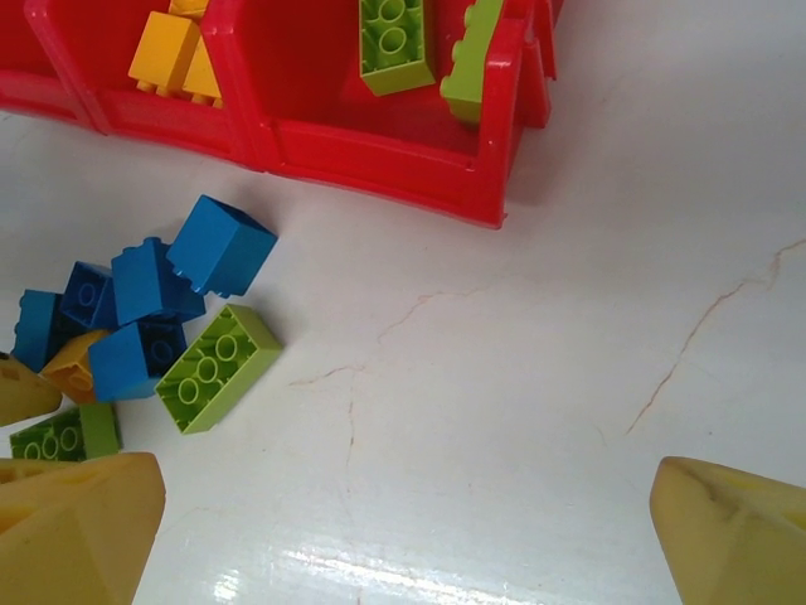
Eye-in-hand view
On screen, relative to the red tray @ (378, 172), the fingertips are lower.
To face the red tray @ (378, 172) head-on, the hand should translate 1.2 cm left and 2.8 cm up.
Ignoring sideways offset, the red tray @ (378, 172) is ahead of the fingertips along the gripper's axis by 13.9 cm.
